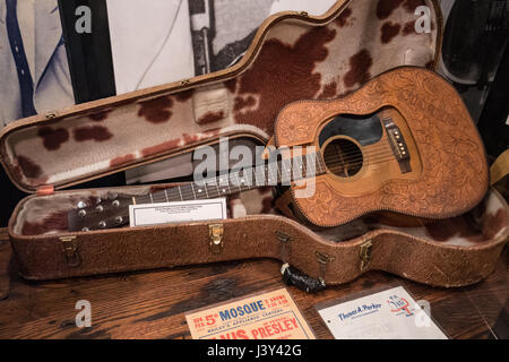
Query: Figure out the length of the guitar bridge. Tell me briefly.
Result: Looks like 0.5 feet.
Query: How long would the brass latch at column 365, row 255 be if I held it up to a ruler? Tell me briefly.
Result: Looks like 0.2 feet.
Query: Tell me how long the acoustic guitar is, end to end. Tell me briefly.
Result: 3.3 feet end to end.
